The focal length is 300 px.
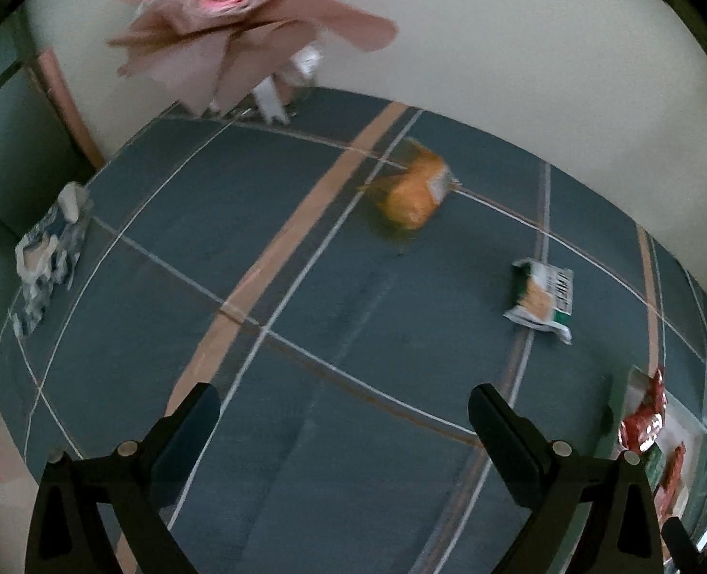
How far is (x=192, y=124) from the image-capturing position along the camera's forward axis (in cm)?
36.4

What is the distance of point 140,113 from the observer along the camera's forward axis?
41.3 cm

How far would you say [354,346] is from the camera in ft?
0.71

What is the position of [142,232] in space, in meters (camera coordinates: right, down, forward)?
(-0.235, -0.065, 0.266)

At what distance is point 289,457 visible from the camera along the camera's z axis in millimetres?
178

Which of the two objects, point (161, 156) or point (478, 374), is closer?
point (478, 374)

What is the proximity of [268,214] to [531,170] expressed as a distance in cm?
34.0

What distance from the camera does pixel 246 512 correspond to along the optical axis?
0.16 meters

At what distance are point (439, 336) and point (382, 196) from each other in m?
0.12

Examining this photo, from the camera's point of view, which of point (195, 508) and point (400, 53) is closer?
point (195, 508)

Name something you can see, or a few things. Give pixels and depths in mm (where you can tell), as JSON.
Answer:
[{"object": "orange snack pack", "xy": [413, 190], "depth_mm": 234}, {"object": "green-and-white snack pack", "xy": [543, 298], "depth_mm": 210}, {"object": "pink paper-wrapped bouquet", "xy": [243, 34]}, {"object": "blue-white bag", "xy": [51, 255]}]

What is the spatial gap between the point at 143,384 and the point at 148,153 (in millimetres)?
348

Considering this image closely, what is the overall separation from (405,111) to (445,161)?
12.2 cm

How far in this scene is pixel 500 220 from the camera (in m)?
0.28

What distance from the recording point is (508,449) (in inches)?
2.77

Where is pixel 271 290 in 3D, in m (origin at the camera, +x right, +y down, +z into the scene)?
(-0.067, 0.003, 0.237)

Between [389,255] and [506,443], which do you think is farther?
[389,255]

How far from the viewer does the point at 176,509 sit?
0.491 feet
